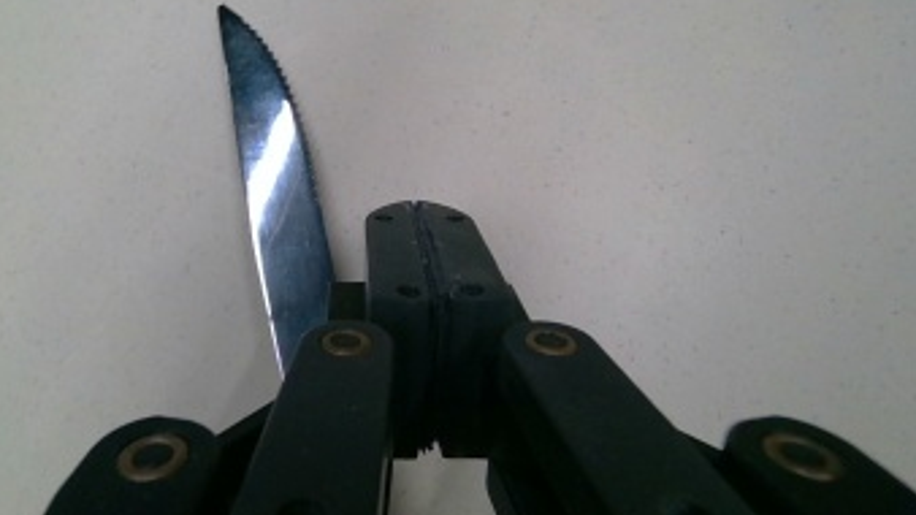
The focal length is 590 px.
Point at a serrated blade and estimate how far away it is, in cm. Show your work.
Location: (275, 172)
Edges: (247, 190), (311, 178)
Span in the image = sqrt((311 - 247)^2 + (190 - 178)^2) = 65 px
Actual span ≈ 1.4 cm
Distance from the camera = focal length * actual span / span in the image = 590 * 1.4 / 65 = 12.7 cm
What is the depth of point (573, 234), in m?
0.128
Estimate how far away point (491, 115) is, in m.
0.134
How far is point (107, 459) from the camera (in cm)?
5.6
